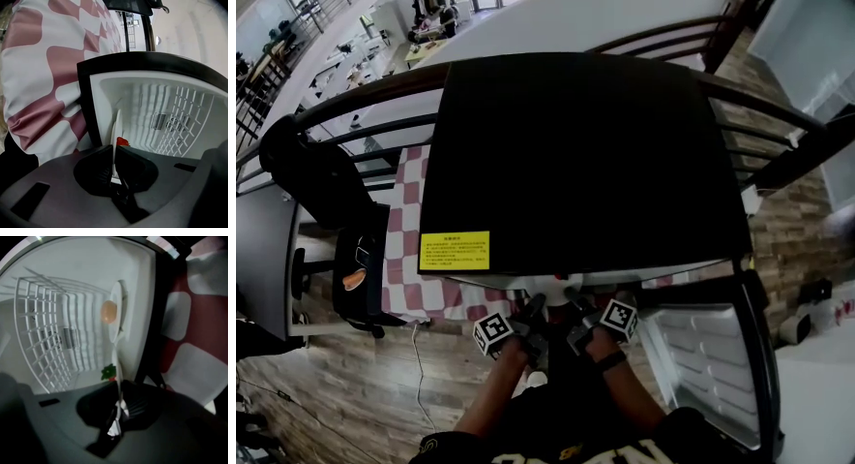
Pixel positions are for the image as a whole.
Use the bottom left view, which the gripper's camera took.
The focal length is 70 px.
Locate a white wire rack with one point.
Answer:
(43, 339)

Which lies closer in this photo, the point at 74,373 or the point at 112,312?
the point at 112,312

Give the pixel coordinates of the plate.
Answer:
(118, 321)

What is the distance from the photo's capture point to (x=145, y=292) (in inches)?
2.74

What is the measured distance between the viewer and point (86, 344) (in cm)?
27.8

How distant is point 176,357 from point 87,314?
28.0 cm

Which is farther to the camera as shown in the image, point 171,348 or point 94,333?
point 94,333

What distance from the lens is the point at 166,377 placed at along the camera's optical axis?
0.095 metres

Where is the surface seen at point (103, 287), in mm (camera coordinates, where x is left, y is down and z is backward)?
(34, -180, -153)

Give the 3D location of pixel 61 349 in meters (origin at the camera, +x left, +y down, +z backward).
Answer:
(0.202, 0.000, -0.225)

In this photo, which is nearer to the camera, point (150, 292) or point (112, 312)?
point (150, 292)

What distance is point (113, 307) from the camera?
138 mm

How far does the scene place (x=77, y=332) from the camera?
0.247 meters

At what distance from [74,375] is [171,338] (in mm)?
381

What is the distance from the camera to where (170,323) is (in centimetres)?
8.1

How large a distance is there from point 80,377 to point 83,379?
16 mm

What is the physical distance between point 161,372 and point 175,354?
0.148 feet

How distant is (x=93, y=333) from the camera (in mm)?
263

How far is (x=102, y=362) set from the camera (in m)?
0.335
